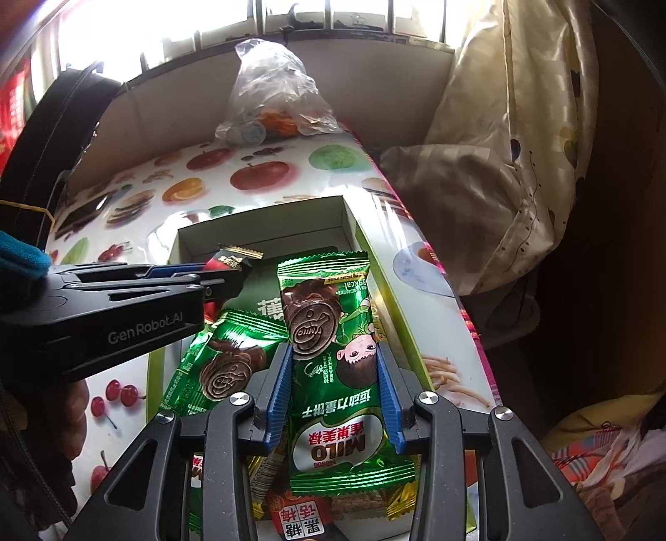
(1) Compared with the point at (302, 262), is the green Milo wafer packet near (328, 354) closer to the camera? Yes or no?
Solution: yes
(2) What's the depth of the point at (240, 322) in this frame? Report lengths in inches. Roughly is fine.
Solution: about 6 in
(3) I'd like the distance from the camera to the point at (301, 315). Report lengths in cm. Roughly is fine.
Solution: about 13 cm
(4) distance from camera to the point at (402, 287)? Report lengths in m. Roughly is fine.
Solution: about 0.19 m
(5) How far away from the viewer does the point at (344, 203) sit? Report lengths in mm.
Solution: about 205 mm
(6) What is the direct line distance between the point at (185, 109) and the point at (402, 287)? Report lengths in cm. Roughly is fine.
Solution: about 58 cm
